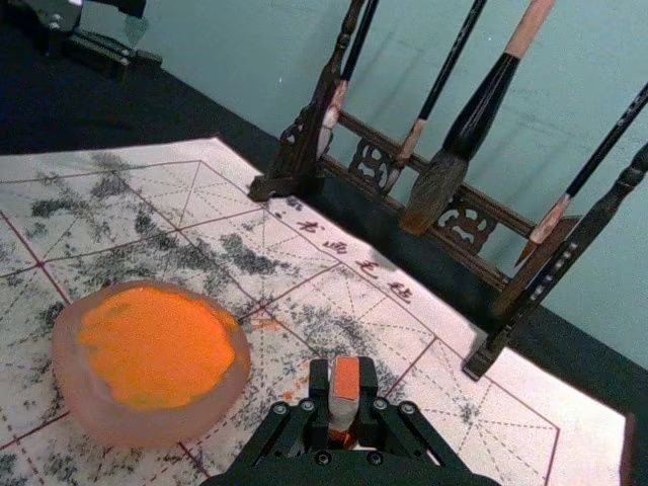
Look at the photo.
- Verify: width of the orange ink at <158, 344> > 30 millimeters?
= Yes
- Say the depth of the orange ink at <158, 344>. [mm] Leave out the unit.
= 207
